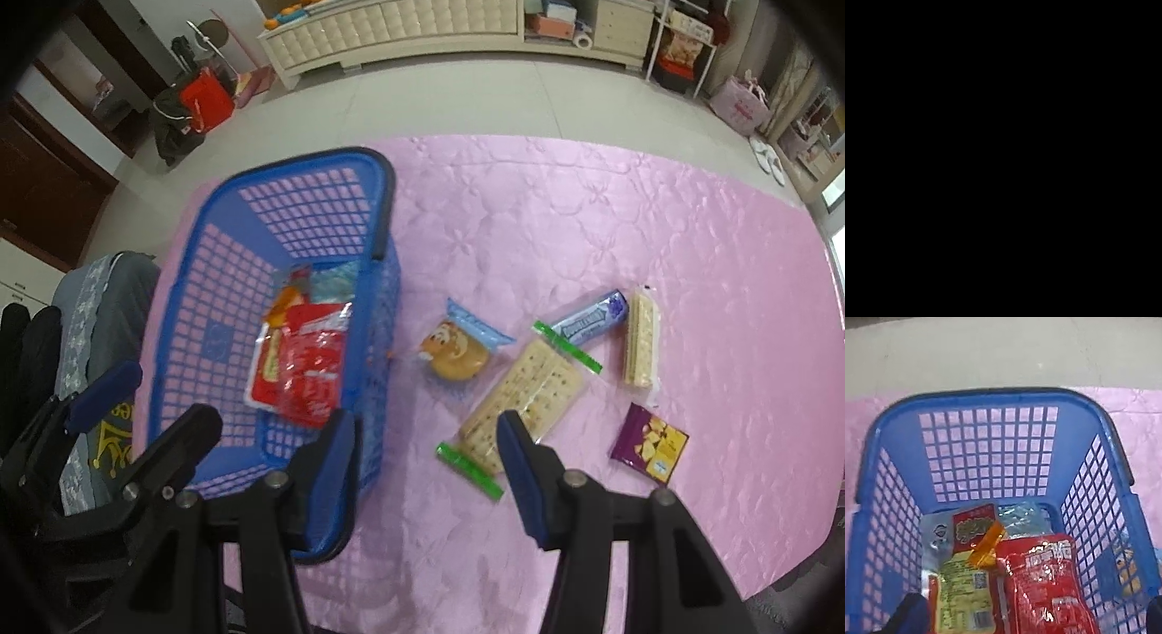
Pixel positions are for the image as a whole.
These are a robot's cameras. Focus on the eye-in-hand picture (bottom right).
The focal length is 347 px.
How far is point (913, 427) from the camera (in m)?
0.25
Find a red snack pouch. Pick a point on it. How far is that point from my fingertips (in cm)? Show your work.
Where the fingertips would meet: pixel (1035, 593), depth ≈ 13.1 cm
Red snack pouch: pixel (1051, 597), depth ≈ 22.2 cm
Ahead = object depth − fingertip depth = 22.2 − 13.1 = 9.1 cm
Right of the fingertips ≈ 1.0 cm
Down from the fingertips ≈ 2.7 cm
Straight-line distance = √(ahead² + right² + down²) = √(9.1² + 1.0² + 2.7²) = 9.5 cm
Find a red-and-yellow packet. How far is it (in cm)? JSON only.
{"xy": [962, 606], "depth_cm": 26.9}
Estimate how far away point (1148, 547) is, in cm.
19.5
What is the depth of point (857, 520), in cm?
18.9
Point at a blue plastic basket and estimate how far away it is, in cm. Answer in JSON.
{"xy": [996, 408], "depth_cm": 25.5}
